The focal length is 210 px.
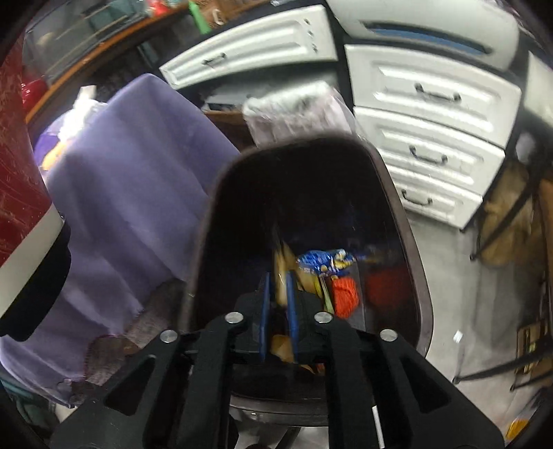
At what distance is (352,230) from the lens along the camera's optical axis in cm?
38.3

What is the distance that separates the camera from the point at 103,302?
0.144 metres

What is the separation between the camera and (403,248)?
0.151m

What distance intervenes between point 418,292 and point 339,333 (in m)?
0.100

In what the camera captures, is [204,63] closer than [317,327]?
No

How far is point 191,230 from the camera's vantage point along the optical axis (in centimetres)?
23.6

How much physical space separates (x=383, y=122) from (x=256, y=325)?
553 millimetres

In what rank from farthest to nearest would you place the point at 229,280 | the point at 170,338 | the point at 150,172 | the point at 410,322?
the point at 229,280
the point at 150,172
the point at 410,322
the point at 170,338

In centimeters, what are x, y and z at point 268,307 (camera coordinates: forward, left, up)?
(9.0, 0.4, -3.7)

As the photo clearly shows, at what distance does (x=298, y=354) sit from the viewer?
0.064 m

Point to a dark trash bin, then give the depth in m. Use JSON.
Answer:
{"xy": [420, 276], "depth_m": 0.131}

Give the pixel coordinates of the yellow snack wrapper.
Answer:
[281,272]

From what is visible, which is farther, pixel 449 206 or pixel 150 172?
pixel 449 206

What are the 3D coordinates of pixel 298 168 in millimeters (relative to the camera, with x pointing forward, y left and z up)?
(300, -31, 79)

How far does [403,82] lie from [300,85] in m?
0.294

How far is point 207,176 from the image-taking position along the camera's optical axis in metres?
0.362

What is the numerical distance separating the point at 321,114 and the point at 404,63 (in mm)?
267

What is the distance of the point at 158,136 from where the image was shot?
0.237 m

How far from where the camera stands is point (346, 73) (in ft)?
1.317
